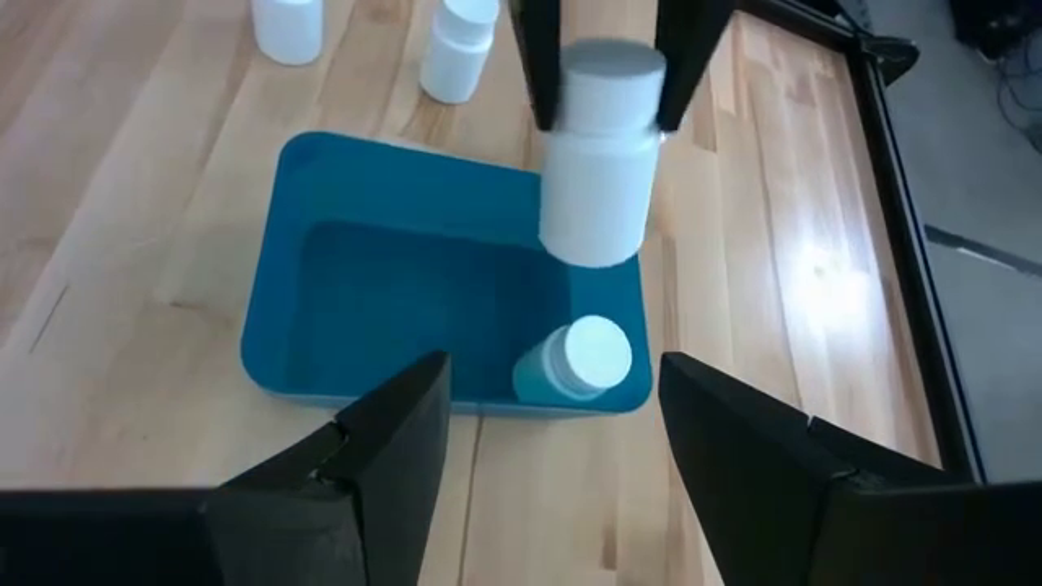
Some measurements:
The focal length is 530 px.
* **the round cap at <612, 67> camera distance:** 15.6 centimetres
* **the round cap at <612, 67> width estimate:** 2.9 centimetres
